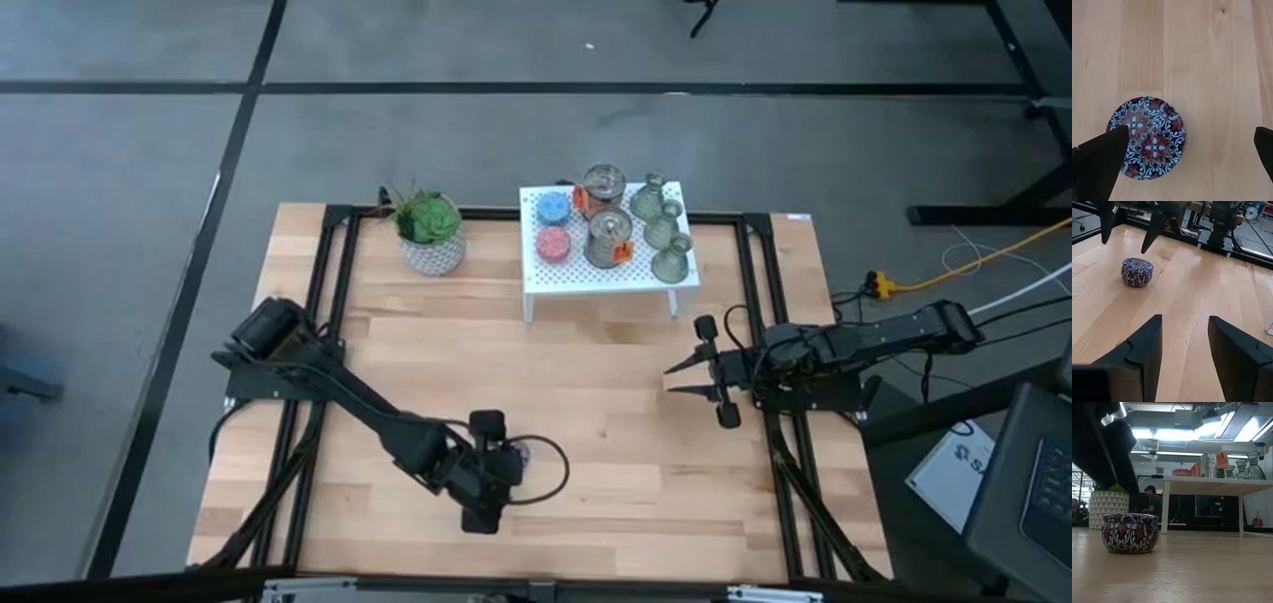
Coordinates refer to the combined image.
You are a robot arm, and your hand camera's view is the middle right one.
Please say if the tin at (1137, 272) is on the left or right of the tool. For the tin at (1137, 272), it's left.
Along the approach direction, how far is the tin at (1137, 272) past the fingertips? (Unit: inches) Looks like 10.4in.
